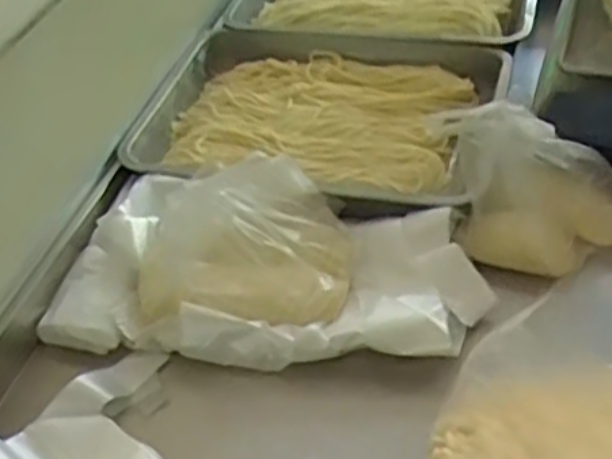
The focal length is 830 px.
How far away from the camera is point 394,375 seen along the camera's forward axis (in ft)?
2.36

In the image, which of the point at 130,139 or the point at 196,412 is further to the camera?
the point at 130,139

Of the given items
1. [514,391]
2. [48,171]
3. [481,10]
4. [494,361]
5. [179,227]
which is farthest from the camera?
[481,10]

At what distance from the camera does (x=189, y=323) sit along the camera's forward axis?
719mm

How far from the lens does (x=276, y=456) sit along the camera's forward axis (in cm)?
74.1

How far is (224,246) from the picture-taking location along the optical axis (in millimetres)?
698

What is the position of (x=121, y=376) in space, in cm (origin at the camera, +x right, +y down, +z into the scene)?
(-16.1, 12.9, 73.4)

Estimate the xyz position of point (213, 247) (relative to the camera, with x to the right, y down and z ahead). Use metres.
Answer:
(-0.077, 0.015, 0.699)

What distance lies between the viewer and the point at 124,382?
0.73 metres

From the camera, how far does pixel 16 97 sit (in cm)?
80.2

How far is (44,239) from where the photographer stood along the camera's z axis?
0.78 m

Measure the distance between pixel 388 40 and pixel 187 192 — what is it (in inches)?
14.60

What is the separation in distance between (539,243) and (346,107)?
0.27 meters

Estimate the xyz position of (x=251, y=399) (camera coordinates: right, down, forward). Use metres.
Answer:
(-0.048, 0.151, 0.740)

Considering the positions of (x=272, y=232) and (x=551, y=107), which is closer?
(x=272, y=232)

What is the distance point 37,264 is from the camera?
769 millimetres

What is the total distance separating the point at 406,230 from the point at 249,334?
176 millimetres

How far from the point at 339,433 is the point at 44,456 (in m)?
0.25

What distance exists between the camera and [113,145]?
85.6 centimetres

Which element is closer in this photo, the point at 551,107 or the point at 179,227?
the point at 179,227

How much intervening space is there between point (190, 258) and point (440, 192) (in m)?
0.25

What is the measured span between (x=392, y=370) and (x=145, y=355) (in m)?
0.22

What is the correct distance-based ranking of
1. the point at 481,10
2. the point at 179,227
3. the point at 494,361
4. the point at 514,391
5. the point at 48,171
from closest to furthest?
1. the point at 494,361
2. the point at 514,391
3. the point at 179,227
4. the point at 48,171
5. the point at 481,10
